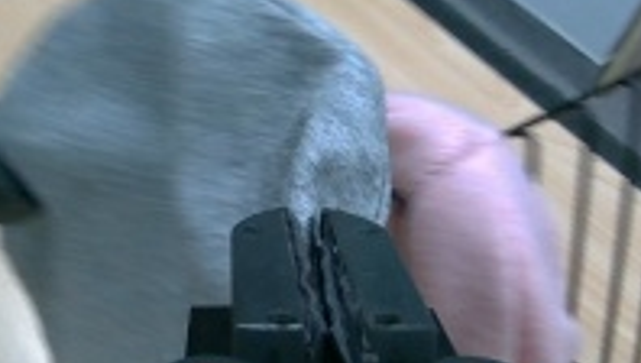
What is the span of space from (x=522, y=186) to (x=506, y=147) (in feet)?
0.048

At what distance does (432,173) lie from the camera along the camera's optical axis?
0.219m

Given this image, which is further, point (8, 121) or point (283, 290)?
point (8, 121)

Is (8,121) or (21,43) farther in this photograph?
(21,43)

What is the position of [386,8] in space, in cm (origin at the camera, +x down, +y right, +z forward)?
(-14.6, 5.4, 61.5)

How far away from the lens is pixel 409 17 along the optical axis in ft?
2.009

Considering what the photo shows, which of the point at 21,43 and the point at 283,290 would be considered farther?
the point at 21,43

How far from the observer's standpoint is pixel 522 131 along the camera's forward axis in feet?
1.707

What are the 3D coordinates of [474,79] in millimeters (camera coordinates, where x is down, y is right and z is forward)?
(-79, 118, 574)

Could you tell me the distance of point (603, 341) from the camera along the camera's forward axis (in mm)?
430

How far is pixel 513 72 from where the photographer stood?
157.8cm

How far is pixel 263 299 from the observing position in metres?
0.082

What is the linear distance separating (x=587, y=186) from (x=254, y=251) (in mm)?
464

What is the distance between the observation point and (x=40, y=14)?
0.529 metres

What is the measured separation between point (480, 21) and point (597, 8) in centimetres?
26.2

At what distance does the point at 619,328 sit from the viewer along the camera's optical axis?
438 mm

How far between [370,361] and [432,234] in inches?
5.75
